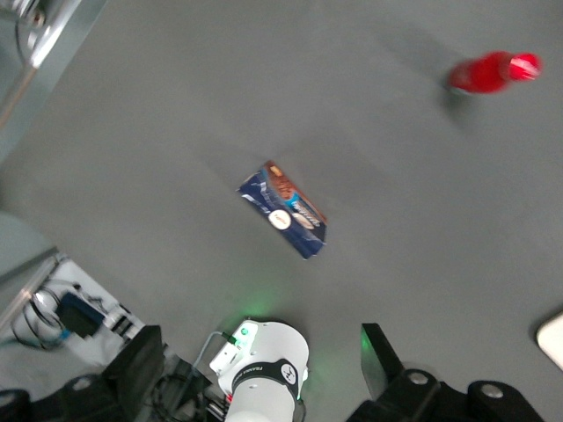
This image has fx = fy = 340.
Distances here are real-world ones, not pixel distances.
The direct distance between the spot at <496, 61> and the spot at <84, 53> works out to 61 centimetres.
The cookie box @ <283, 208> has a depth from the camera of 46 centimetres.
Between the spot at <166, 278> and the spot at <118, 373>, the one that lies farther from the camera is the spot at <166, 278>.
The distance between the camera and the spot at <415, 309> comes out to 62 centimetres.
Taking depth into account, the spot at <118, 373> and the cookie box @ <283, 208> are 36 centimetres apart.
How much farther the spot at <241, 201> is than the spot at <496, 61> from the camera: 19 centimetres.
